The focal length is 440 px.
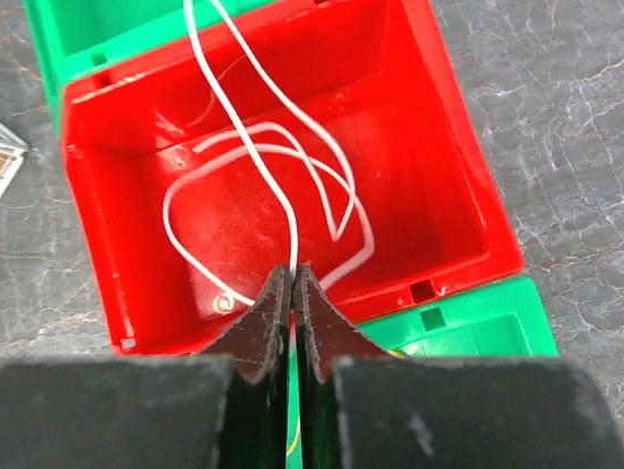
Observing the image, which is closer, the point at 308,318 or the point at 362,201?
the point at 308,318

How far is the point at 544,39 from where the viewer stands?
224 mm

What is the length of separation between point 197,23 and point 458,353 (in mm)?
187

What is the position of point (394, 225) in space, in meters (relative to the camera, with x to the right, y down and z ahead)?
(0.041, -0.005, 0.224)

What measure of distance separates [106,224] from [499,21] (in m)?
0.222

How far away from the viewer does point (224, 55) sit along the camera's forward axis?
0.168 metres

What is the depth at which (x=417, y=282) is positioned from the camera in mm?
150

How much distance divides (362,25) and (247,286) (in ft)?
0.447

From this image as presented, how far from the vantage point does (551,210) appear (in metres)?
0.221

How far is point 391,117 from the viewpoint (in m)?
0.226

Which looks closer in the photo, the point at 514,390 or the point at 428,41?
the point at 514,390

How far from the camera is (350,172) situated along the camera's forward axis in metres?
0.226

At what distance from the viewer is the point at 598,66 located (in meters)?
0.221

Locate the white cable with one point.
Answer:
(291, 236)

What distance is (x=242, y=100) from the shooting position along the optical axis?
21.0 centimetres

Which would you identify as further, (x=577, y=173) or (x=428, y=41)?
(x=577, y=173)

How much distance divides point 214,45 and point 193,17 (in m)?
0.014

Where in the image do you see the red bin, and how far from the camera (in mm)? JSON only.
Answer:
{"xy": [446, 135], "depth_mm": 153}

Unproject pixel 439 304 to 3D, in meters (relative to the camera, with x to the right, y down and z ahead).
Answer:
(0.042, 0.023, 0.149)
